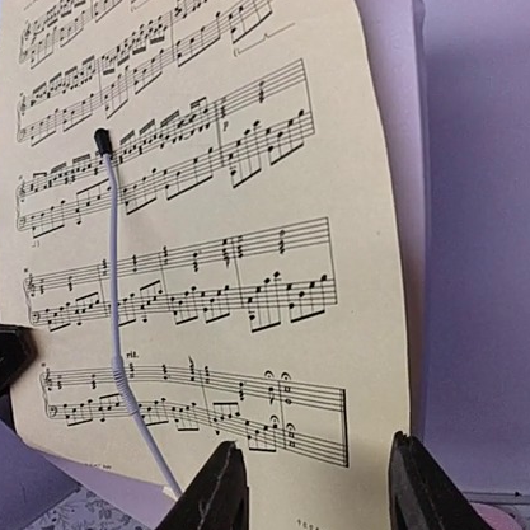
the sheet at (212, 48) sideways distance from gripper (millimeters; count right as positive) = -36
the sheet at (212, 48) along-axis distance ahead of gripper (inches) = 3.6
